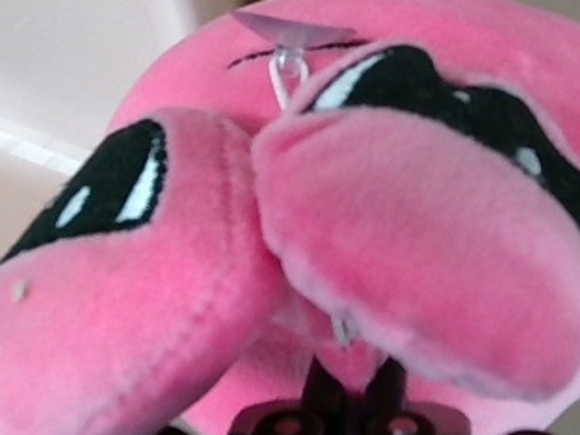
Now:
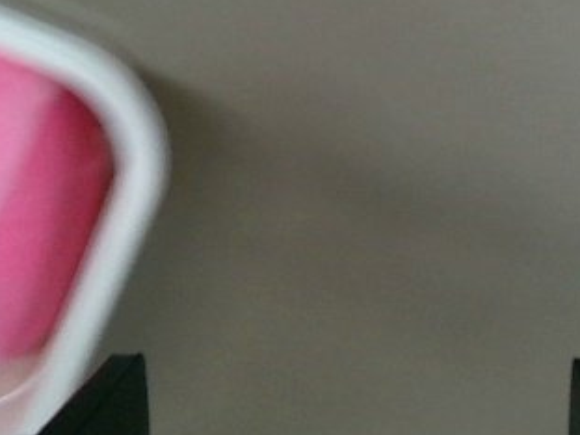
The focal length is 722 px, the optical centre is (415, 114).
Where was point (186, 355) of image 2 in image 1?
hidden
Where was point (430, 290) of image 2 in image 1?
hidden
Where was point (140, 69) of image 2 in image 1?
out of view
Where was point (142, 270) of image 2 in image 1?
hidden
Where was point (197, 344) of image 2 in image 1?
hidden
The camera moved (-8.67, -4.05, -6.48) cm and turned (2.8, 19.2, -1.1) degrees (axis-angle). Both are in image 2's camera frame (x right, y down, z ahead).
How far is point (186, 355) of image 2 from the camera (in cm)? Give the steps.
Same point in image 1: hidden, so can't triangulate
Depth ≈ 50.7 cm
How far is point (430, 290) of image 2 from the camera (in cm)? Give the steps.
Same point in image 1: hidden, so can't triangulate
Depth ≈ 53.7 cm
